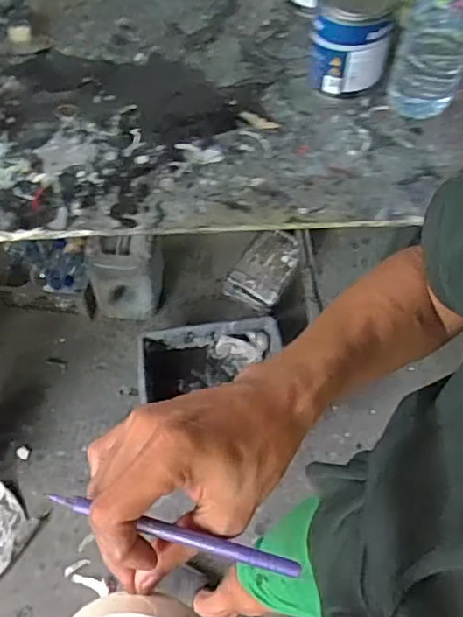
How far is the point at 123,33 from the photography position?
92.0 centimetres

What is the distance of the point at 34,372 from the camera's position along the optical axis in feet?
5.269

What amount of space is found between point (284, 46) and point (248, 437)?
78.7 centimetres

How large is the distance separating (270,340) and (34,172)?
3.153 feet

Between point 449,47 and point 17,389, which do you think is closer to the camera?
point 449,47

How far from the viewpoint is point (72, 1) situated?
3.089ft

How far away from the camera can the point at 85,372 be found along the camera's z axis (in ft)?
5.260

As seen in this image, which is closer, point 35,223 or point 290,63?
point 35,223

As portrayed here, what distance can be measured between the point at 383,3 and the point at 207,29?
29.4 cm

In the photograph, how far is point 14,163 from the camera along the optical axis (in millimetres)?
754

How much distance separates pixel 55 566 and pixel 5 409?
44.8cm

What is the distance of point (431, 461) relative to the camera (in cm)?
38.8

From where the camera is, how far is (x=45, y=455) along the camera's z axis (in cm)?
149.2

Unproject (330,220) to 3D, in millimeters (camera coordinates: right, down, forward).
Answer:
(125, -113, 720)

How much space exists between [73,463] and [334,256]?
0.963 metres

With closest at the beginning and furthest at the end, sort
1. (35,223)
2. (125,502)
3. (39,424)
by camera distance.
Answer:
(125,502)
(35,223)
(39,424)

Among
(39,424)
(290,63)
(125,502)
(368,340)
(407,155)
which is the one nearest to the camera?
(125,502)

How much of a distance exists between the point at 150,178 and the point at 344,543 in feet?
1.619

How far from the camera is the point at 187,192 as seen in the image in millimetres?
734

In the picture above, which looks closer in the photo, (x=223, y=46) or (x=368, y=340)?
(x=368, y=340)

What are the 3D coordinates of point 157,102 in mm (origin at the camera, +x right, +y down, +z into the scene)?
(-112, -312, 822)

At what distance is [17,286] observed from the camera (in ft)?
5.341

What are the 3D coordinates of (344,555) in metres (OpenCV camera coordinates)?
(0.109, 0.240, 0.568)
